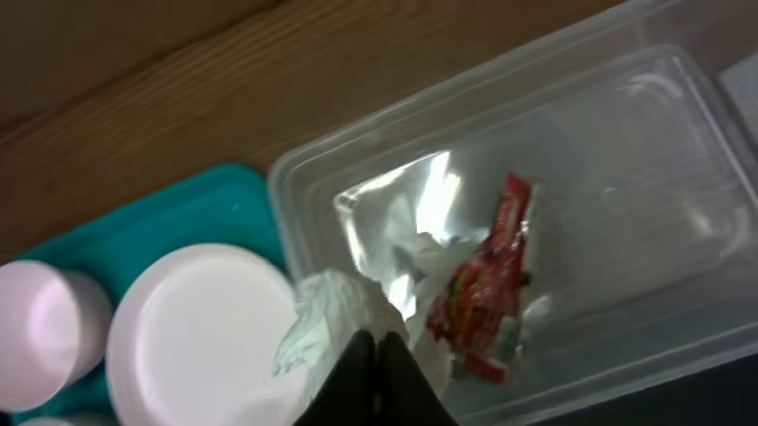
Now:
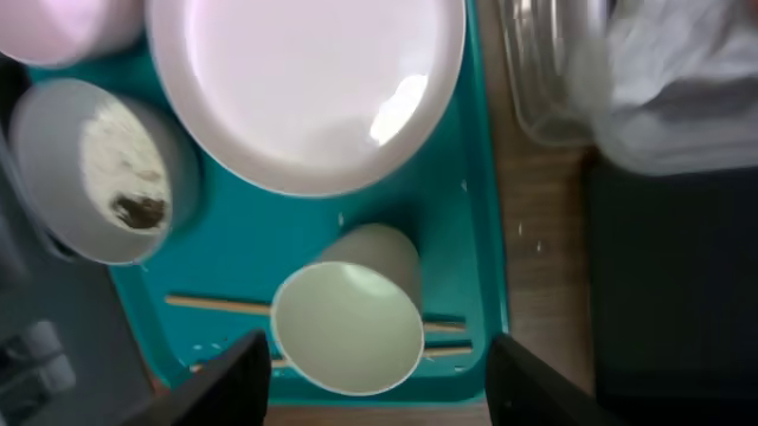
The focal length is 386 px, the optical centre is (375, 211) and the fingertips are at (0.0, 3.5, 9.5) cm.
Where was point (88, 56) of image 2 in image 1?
[61, 389]
